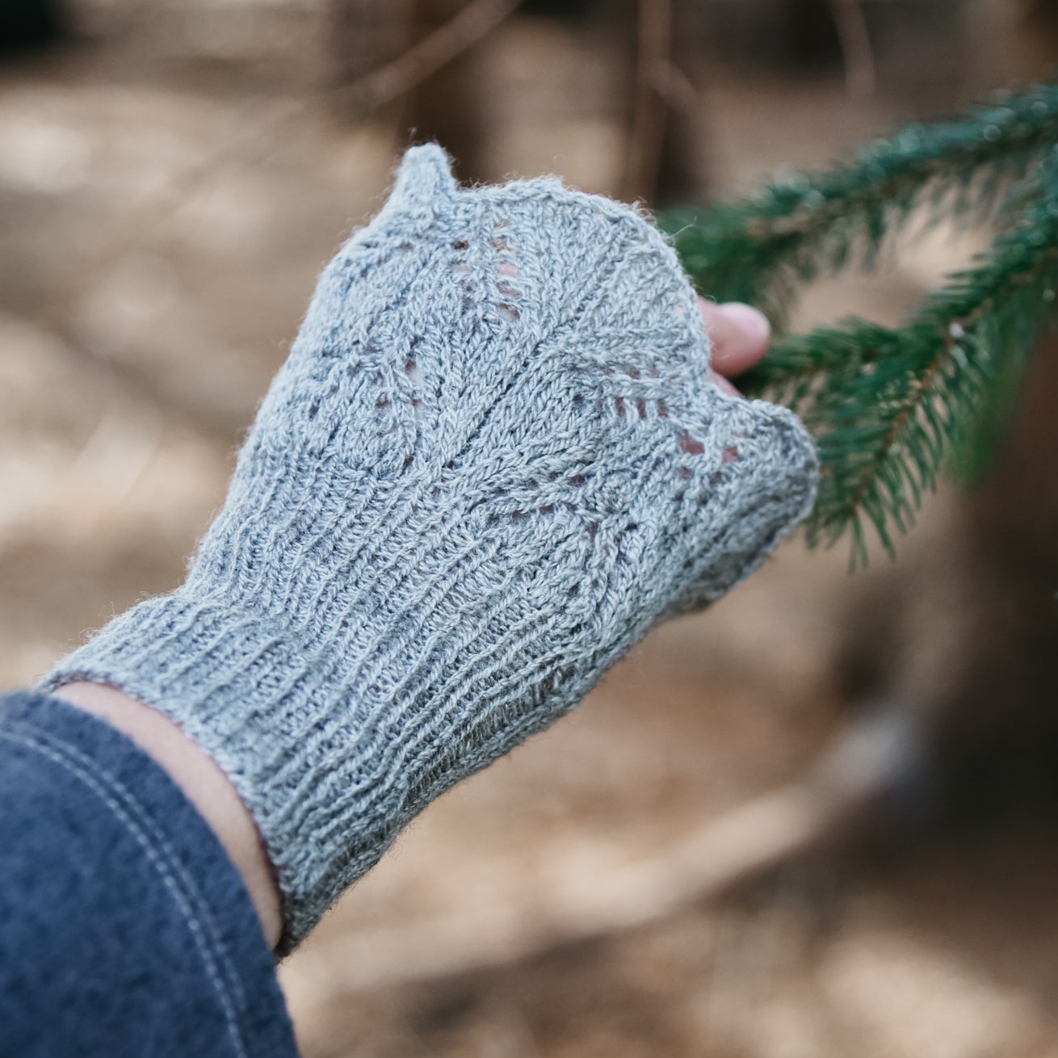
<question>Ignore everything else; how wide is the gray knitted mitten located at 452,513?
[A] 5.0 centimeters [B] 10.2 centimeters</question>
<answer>[B]</answer>
